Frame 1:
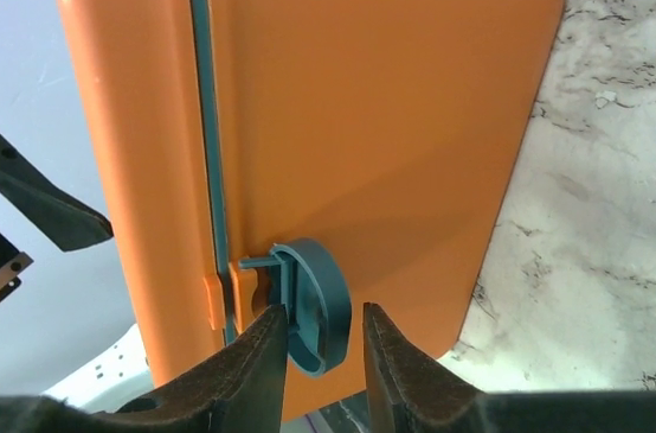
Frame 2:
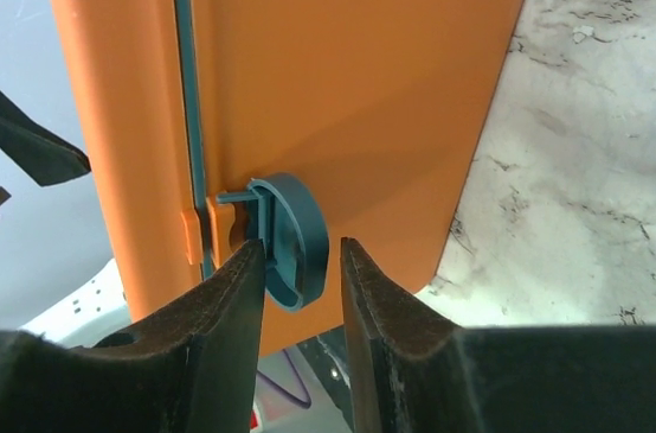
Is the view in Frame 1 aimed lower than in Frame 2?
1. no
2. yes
1. no
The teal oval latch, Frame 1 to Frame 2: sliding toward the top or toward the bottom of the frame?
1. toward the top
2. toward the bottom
1. toward the top
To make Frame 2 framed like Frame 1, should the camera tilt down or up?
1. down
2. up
2. up
